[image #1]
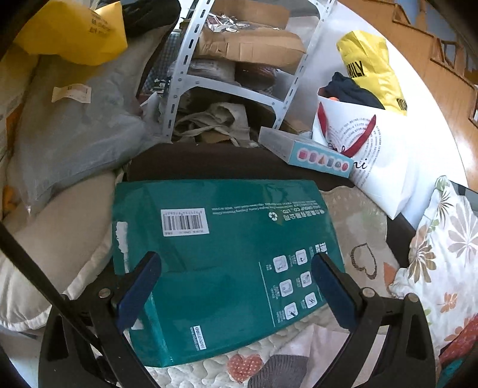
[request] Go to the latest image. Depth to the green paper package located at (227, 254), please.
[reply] about 0.207 m
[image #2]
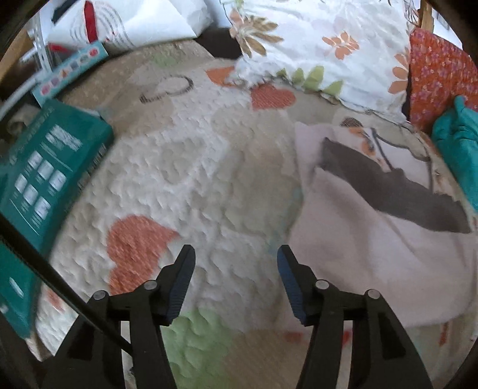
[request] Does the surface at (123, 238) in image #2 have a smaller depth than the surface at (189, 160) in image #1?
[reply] yep
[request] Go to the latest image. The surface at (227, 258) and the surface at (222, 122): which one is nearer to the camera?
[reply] the surface at (227, 258)
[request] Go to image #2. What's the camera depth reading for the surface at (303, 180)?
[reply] about 0.196 m
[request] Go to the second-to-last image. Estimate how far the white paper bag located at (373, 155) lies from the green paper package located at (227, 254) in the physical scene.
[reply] about 0.472 m
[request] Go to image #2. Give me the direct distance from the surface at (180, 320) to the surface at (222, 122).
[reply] about 0.241 m
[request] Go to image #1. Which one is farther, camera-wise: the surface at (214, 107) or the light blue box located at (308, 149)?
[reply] the surface at (214, 107)
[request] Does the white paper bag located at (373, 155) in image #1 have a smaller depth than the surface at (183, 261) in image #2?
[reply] nope
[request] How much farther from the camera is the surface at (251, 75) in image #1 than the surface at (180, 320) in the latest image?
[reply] 0.412 m
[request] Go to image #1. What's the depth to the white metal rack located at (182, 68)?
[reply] about 0.381 m
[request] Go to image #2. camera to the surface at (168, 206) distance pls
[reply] about 0.178 m
